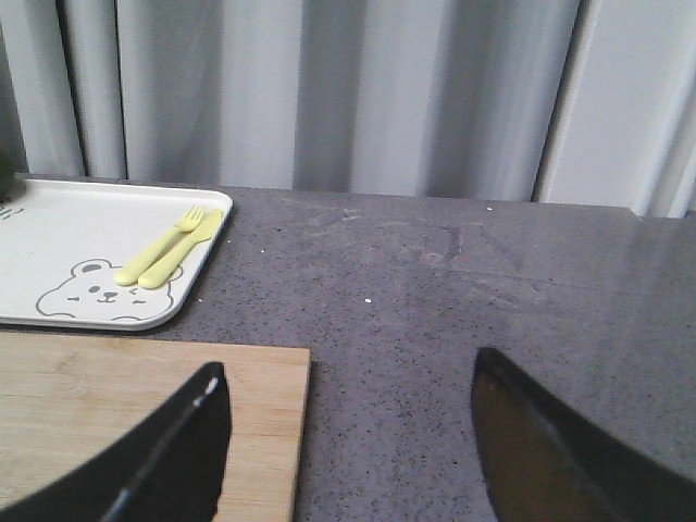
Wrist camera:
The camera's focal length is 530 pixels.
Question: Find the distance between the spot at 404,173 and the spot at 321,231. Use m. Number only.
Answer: 0.163

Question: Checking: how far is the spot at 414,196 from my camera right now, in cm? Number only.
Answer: 72.7

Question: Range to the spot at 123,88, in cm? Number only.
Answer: 66.6

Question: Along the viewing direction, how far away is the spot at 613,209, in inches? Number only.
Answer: 28.0

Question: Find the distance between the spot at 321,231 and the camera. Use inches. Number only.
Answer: 24.4

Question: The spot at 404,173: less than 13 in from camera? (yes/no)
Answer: no

